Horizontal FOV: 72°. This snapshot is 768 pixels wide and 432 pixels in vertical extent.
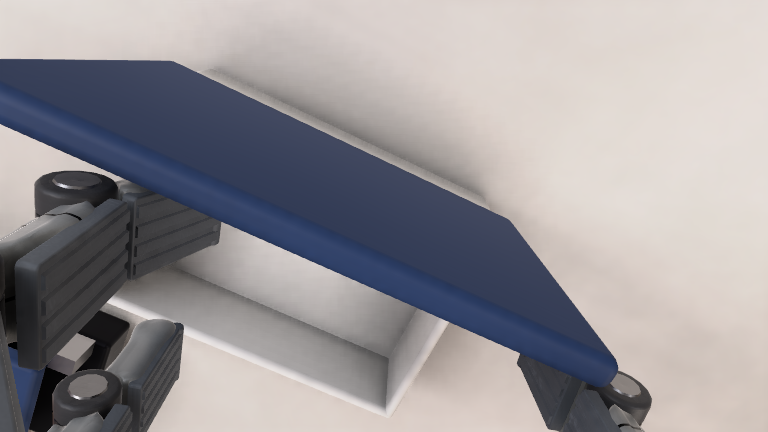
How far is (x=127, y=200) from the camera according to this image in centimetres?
10.9

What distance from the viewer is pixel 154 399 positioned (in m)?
0.145

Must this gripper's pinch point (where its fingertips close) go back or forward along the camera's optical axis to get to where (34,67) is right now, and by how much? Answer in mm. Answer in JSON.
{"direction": "back", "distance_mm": 35}

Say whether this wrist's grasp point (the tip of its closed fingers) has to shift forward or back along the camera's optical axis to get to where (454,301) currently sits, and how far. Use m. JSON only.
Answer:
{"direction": "back", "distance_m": 0.043}

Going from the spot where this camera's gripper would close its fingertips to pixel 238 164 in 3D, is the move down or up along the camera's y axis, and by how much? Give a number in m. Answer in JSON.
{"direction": "up", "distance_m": 0.043}

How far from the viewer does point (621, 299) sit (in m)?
0.283

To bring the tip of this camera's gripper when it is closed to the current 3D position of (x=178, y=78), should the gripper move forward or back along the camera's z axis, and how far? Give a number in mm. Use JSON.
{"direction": "forward", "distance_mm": 23}

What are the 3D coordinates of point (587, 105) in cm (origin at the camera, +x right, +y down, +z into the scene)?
(9.6, -5.2, 24.8)

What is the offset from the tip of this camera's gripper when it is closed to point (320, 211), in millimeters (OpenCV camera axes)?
(-8, -32, -37)

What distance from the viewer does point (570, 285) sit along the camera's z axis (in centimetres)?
28.1

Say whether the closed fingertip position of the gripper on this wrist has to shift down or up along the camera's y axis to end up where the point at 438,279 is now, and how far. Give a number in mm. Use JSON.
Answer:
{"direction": "up", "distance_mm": 18}

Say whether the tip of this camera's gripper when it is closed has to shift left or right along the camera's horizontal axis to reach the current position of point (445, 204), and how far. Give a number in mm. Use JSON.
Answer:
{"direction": "right", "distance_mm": 28}

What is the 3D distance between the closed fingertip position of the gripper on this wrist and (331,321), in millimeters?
141

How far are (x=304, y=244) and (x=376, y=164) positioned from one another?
93 mm

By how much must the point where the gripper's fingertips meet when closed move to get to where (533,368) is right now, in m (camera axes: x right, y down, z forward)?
(0.050, 0.014, 0.004)

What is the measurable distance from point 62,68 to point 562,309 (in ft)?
0.439

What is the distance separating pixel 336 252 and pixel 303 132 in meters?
0.091

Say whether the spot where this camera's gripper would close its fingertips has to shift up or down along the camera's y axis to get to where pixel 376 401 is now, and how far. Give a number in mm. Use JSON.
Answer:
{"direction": "down", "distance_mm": 60}

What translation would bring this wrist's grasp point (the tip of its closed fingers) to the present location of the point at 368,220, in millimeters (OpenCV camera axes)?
(2, -30, -27)

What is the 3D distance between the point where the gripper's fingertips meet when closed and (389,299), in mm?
131
